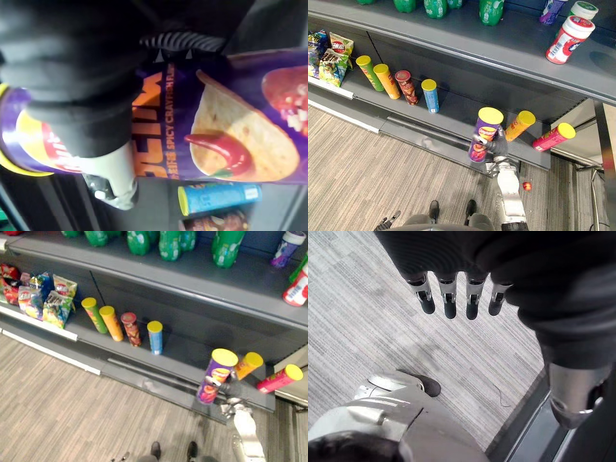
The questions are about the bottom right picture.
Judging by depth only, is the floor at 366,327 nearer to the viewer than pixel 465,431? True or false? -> False
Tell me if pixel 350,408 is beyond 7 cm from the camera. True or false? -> True
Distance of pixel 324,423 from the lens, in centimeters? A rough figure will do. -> 13
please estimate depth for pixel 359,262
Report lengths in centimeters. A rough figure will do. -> 55
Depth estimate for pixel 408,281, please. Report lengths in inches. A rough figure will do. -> 5
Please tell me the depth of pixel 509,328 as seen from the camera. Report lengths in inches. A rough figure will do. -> 26
